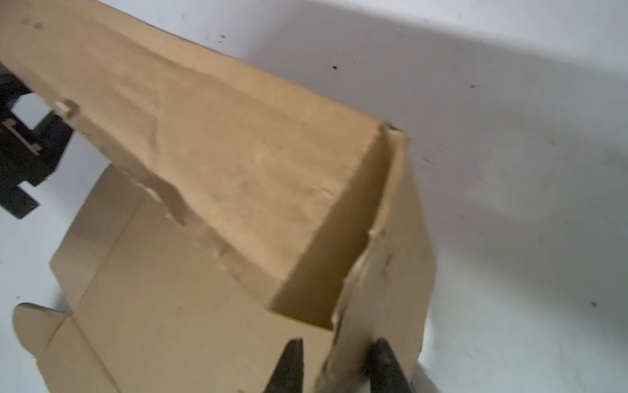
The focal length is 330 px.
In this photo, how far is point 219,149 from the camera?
0.326 feet

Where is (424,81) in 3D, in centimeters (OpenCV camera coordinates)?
(8.8, -8.6, 24.7)

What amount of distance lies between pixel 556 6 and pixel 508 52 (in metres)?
0.046

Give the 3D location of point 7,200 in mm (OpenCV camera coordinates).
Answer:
(-184, 1, 211)

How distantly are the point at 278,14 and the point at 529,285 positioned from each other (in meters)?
0.319

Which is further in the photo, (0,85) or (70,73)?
(0,85)

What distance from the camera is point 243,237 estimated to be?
0.088 metres

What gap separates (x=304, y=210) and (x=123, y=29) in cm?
12.1

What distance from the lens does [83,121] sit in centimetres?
13.0

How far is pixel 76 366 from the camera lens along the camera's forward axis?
31.5cm

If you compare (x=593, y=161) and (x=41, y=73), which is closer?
(x=41, y=73)

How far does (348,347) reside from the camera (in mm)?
84

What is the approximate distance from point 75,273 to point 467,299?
35.9 centimetres

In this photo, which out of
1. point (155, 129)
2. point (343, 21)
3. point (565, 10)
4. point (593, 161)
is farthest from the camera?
point (343, 21)

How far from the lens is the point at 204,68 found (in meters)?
0.114

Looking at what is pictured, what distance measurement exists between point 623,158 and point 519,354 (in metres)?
0.125

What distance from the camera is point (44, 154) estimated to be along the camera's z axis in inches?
9.43

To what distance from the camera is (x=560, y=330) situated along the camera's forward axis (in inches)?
6.98

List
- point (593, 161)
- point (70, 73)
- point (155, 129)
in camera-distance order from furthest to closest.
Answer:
1. point (593, 161)
2. point (70, 73)
3. point (155, 129)

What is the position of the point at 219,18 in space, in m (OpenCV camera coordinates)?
(-0.109, -0.195, 0.373)

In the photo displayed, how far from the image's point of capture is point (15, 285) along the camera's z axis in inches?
15.44

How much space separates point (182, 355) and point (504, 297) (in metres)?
0.236

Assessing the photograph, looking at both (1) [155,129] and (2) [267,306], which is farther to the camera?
(1) [155,129]
